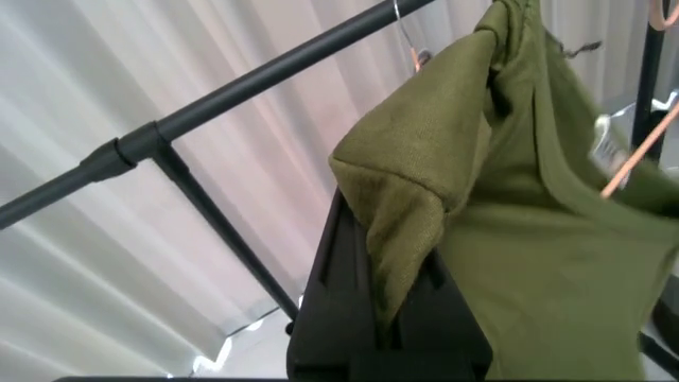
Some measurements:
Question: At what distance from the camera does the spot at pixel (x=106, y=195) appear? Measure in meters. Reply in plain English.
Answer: Roughly 1.08 m.

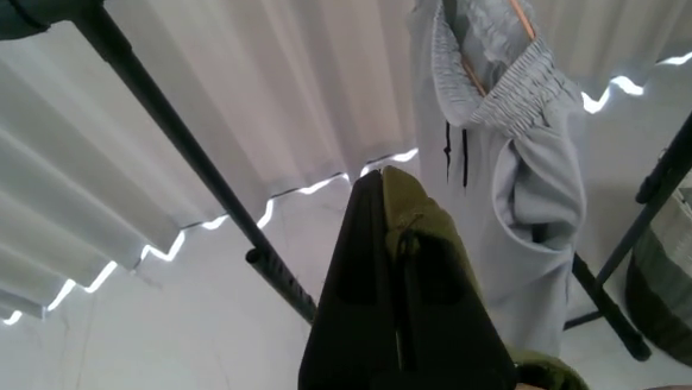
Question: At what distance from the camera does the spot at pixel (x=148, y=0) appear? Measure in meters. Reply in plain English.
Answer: Roughly 0.95 m.

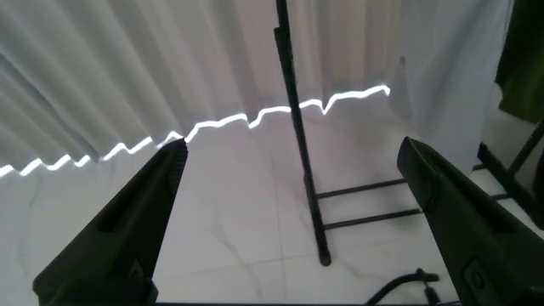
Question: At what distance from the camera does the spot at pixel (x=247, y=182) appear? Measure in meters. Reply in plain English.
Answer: Roughly 1.30 m.

